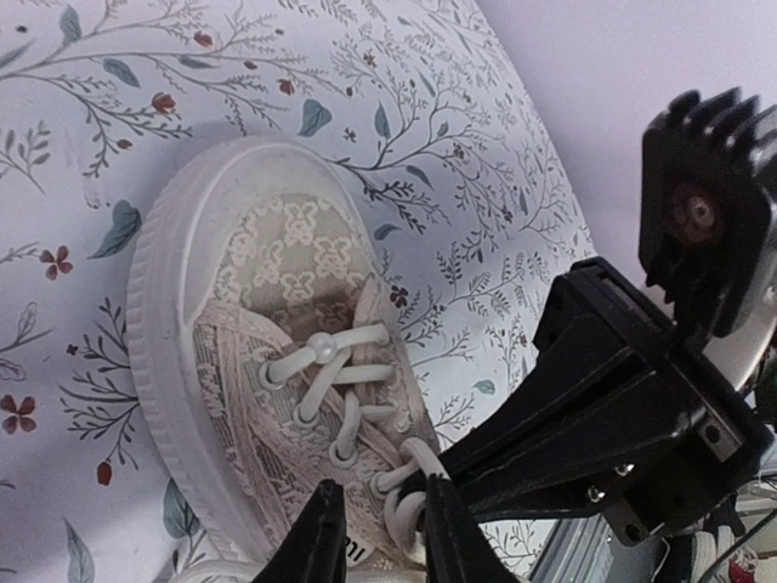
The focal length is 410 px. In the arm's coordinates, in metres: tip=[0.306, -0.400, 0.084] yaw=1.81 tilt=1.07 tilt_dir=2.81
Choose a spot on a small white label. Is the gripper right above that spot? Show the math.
Small white label: at (359, 549)
Going straight down, the gripper lands at: (247, 471)
Error right in the image: about 0.005 m
Error up in the image: about -0.019 m
Image right, in the arm's axes = (cos(yaw), sin(yaw)) = (cos(1.81), sin(1.81)) = (-0.237, 0.972)
Image up, in the arm's axes = (-sin(yaw), cos(yaw)) = (-0.972, -0.237)
Move = error right * image right + error up * image up = 0.005 * (-0.237, 0.972) + (-0.019) * (-0.972, -0.237) = (0.017, 0.009) m
Target = tip + move = (0.306, -0.400) + (0.017, 0.009) = (0.323, -0.391) m
Length of the move = sqrt(0.017^2 + 0.009^2) = 0.019 m
Lined up (within 0.02 m)? 0.019 < 0.02, so yes
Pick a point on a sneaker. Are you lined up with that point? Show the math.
Sneaker: at (273, 375)
Going straight down, the gripper lands at: (247, 471)
Error right in the image: about -0.016 m, after correcting for the viewing angle (in raw pixels, the point is right of the landing spot)
Error up in the image: about 0.032 m
Image right, in the arm's axes = (cos(yaw), sin(yaw)) = (cos(1.81), sin(1.81)) = (-0.237, 0.972)
Image up, in the arm's axes = (-sin(yaw), cos(yaw)) = (-0.972, -0.237)
Move = error right * image right + error up * image up = -0.016 * (-0.237, 0.972) + 0.032 * (-0.972, -0.237) = (-0.027, -0.023) m
Target = tip + move = (0.306, -0.400) + (-0.027, -0.023) = (0.279, -0.423) m
Length of the move = sqrt((-0.027)^2 + (-0.023)^2) = 0.035 m
Lined up (within 0.02 m)? 0.035 >= 0.02, so no
